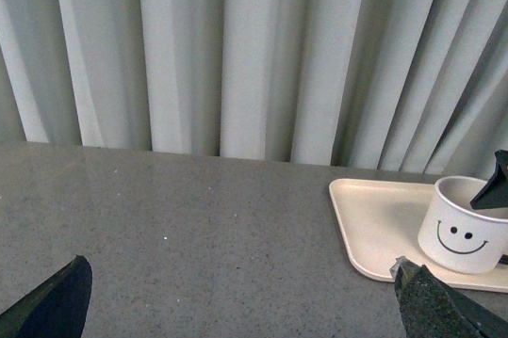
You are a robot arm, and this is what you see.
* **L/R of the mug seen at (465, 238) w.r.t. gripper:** Right
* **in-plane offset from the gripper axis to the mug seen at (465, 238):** Right 28.2 centimeters, then down 18.4 centimeters
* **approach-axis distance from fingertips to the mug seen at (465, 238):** 25.7 centimeters
